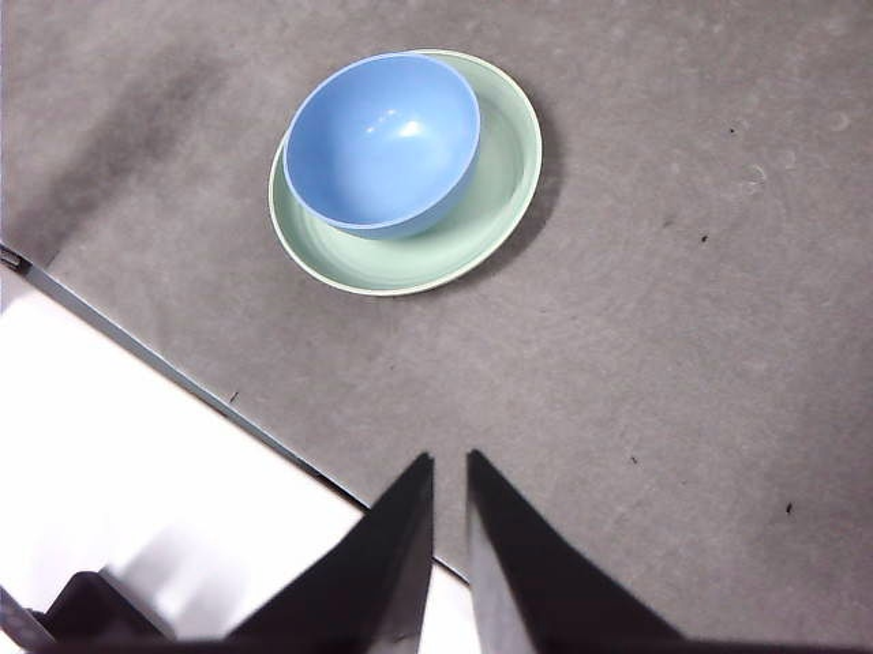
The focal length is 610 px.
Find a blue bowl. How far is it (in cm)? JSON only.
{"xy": [383, 139], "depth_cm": 45.3}
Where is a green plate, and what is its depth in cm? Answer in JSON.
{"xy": [413, 265], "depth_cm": 41.9}
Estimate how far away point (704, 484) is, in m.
0.342
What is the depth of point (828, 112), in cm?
40.0
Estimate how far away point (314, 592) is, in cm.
7.5
